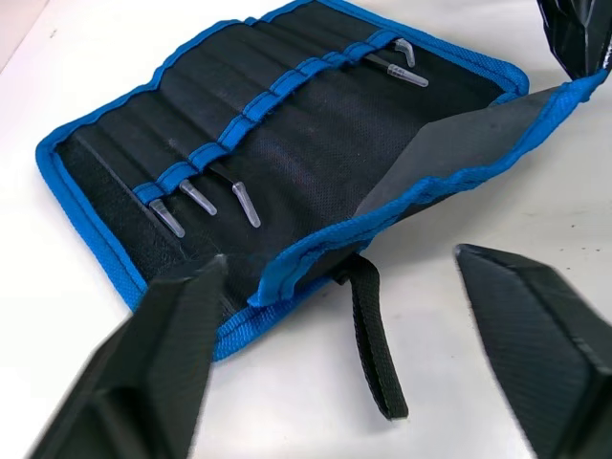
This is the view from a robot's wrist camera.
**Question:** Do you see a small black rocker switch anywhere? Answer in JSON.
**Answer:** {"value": false}

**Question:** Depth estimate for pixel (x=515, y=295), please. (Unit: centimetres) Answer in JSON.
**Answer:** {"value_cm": 7.4}

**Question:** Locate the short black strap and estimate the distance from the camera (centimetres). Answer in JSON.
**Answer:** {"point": [376, 336], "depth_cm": 12.9}

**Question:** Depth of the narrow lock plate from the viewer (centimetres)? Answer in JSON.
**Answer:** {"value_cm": null}

